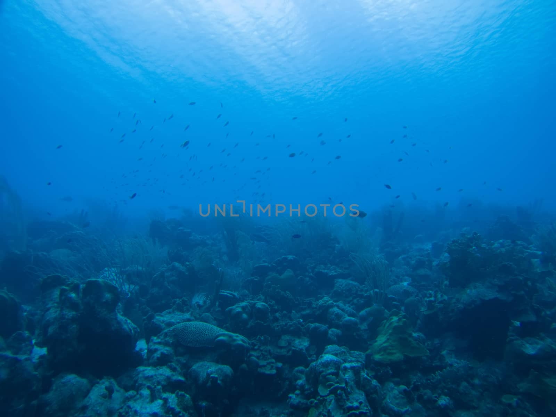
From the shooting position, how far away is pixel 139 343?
639 centimetres

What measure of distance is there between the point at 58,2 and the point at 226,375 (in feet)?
98.6

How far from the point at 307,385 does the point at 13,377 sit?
430cm

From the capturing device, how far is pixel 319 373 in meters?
4.05

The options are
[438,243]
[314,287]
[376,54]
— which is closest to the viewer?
[314,287]

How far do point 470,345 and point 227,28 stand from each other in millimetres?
27763

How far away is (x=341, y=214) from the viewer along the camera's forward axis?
27.7m

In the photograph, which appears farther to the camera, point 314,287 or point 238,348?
point 314,287

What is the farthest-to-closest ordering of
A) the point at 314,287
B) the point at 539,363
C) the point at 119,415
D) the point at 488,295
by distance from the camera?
the point at 314,287, the point at 488,295, the point at 539,363, the point at 119,415

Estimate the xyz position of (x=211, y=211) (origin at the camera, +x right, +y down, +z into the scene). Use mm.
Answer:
(-5465, 243, 20391)

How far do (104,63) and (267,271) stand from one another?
108 feet

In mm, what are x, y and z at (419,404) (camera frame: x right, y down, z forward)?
(2351, 3265, 4133)

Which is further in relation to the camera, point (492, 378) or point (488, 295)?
point (488, 295)

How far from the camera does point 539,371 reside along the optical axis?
4152 mm

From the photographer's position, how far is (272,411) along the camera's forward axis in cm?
426

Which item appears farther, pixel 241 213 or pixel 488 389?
pixel 241 213

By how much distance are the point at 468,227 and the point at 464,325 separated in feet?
61.4

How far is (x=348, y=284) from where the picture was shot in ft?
29.1

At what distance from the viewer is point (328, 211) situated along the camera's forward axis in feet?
75.1

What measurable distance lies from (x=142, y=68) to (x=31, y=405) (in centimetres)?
3442

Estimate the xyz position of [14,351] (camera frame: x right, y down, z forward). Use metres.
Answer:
(-6.02, 3.27, 5.67)

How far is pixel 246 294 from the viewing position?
8453 millimetres

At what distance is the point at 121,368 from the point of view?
4.77 meters
